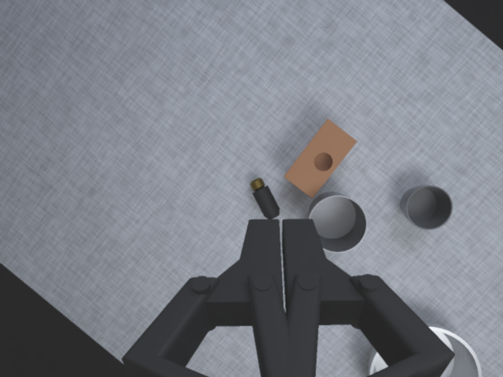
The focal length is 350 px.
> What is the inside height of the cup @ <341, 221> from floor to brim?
~63 mm
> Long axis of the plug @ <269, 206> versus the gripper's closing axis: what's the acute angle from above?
~63°
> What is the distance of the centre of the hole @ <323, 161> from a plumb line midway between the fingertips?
~41 mm
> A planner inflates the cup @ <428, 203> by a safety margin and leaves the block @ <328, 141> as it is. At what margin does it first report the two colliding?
~88 mm
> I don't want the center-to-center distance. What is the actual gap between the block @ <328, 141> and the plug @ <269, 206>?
~25 mm
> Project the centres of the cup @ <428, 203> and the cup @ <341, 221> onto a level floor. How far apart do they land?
~109 mm
